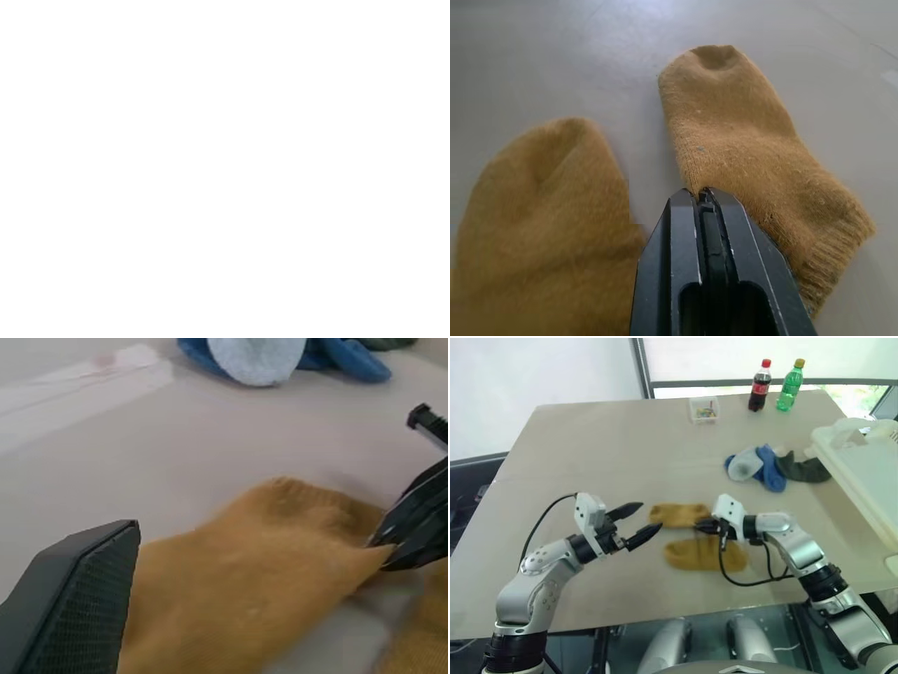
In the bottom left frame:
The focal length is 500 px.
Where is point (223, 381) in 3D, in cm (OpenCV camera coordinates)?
(0.0, -8.9, 35.8)

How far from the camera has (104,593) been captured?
0.084m

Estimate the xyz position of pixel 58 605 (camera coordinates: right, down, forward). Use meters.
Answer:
(-0.022, 0.013, 0.068)

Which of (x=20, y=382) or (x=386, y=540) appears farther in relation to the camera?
(x=20, y=382)

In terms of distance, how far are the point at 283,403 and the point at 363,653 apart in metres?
0.203

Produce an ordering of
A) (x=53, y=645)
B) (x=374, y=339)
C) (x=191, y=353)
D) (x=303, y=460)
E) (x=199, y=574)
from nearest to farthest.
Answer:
(x=53, y=645), (x=199, y=574), (x=303, y=460), (x=191, y=353), (x=374, y=339)

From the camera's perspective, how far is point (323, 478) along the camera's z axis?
281 mm

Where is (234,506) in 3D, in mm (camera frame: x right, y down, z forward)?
(5, 0, 238)

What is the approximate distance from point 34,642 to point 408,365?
45.5 centimetres

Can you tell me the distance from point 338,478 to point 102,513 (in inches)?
5.24

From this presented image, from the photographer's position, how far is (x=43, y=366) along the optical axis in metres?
0.337

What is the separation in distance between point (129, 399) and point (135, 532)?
234 mm

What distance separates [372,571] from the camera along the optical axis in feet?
0.673

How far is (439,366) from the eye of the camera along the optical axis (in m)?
0.457

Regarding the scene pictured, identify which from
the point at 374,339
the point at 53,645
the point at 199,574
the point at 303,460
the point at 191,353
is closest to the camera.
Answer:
the point at 53,645

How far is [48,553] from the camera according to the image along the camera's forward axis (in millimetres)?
82

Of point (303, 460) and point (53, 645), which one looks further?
point (303, 460)

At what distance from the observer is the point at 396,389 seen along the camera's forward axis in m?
0.398

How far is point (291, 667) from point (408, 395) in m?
0.287

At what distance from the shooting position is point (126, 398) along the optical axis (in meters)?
0.321

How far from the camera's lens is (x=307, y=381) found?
15.03 inches
